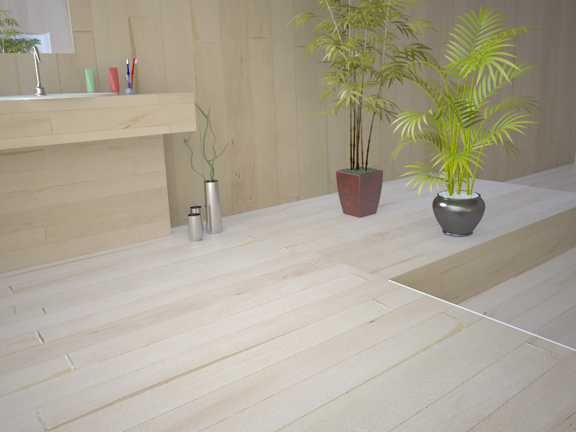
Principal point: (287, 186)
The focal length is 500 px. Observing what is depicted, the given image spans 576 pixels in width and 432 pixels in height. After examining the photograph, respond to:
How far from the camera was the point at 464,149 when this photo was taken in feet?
8.22

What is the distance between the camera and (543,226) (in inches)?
110

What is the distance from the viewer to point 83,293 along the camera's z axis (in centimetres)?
201

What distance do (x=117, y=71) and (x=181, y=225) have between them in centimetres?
93

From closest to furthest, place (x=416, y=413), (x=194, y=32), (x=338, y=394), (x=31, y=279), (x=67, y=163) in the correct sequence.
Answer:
(x=416, y=413), (x=338, y=394), (x=31, y=279), (x=67, y=163), (x=194, y=32)

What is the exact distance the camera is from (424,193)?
3532 mm

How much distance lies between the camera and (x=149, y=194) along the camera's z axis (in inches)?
104

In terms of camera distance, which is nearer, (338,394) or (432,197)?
(338,394)

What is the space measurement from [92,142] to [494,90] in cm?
380

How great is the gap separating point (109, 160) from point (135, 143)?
15cm

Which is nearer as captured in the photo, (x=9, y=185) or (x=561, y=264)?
(x=9, y=185)

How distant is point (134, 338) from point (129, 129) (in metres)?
0.91

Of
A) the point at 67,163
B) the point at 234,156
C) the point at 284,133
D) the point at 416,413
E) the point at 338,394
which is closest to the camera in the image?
the point at 416,413

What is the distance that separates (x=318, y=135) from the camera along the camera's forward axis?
11.4ft

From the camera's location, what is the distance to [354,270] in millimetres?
2146

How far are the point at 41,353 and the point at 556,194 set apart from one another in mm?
3159

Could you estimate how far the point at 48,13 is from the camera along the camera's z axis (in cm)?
236

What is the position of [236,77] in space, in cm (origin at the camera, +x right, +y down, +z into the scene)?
(-31, -66, 302)

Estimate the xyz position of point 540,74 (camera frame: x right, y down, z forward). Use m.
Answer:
(2.65, -1.17, 5.22)

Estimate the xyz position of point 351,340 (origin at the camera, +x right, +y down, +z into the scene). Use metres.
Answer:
(0.20, 0.49, 1.57)

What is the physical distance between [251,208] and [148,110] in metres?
1.21

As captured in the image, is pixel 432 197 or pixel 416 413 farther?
pixel 432 197

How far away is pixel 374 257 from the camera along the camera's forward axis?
7.53 feet
